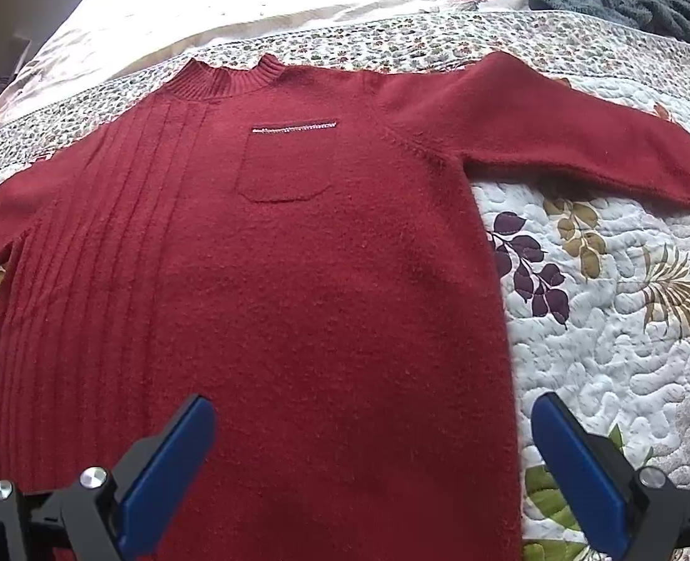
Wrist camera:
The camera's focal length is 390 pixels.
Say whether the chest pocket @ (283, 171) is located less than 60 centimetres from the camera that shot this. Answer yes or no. yes
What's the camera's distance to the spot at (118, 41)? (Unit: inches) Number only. 23
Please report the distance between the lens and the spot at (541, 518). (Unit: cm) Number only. 18
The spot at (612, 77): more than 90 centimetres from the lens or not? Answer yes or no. no
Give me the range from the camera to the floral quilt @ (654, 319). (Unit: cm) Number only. 22
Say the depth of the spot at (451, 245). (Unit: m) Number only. 0.26
